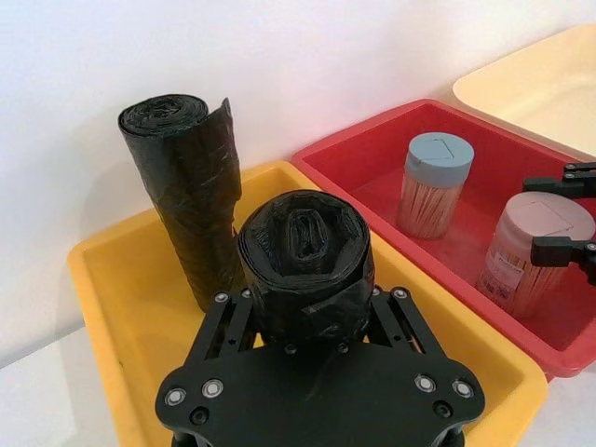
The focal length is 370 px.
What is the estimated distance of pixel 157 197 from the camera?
200 millimetres

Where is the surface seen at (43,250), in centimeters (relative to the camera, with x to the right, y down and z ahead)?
(-17.3, 2.2, 24.5)

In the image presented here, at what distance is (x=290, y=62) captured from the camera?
28.6cm

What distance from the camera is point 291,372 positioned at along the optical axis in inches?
4.48

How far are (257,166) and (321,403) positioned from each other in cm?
22.6

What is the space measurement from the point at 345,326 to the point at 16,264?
0.232 meters

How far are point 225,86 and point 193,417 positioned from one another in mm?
228

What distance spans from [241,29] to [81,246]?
18.5cm

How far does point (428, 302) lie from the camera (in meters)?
0.197

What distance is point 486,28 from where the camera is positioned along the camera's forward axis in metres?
0.392

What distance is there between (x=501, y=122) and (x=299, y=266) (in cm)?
29.7

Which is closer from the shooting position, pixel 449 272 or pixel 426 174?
pixel 449 272

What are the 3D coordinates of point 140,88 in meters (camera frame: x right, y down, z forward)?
(-0.103, -0.083, 0.235)

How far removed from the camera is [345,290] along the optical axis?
116mm

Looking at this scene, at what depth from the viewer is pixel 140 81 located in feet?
0.765

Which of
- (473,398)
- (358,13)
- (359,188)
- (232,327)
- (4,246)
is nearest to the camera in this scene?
(473,398)

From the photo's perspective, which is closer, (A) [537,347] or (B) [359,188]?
(A) [537,347]

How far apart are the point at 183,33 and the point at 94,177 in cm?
11.1

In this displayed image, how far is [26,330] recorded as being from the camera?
26.6 cm

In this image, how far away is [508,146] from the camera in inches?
12.54

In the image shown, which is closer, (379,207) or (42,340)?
(42,340)

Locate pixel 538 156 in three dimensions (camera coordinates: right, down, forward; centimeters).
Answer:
(19.8, -5.1, 30.1)

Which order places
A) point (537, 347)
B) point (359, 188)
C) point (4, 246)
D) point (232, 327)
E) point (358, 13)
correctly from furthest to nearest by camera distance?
point (359, 188) → point (358, 13) → point (4, 246) → point (537, 347) → point (232, 327)
